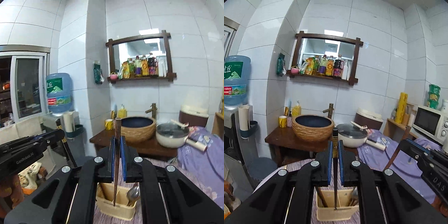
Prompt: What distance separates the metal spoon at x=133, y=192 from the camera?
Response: 23.4cm

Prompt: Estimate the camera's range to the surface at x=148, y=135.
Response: 83.1cm

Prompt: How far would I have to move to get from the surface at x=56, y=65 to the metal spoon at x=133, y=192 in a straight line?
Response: 142.5cm

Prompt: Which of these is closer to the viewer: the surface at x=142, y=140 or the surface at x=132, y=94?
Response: the surface at x=142, y=140

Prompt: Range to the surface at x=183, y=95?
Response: 91.0cm

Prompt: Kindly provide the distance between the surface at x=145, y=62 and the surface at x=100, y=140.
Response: 87.9cm

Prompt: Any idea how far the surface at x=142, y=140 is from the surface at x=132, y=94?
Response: 55.8cm

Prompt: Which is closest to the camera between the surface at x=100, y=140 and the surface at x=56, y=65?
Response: the surface at x=100, y=140

